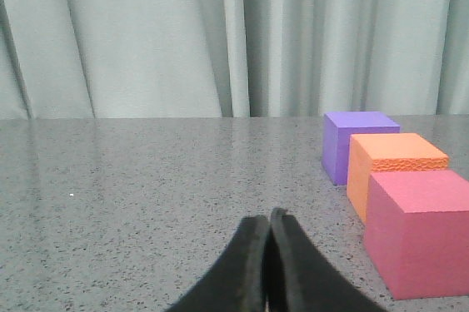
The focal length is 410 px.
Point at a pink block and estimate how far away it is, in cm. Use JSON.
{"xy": [434, 229], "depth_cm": 23.3}
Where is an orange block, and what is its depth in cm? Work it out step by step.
Pixel: (376, 151)
Edges: (348, 185), (421, 137)
Size in pixels = sqrt((421 - 348)^2 + (185 - 137)^2) = 87 px
Actual size ≈ 7.5 cm
Distance from the camera = focal length * actual size / size in pixels = 410 * 7.5 / 87 = 35.3 cm
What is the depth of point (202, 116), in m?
0.647
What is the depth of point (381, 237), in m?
0.265
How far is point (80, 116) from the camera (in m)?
0.633
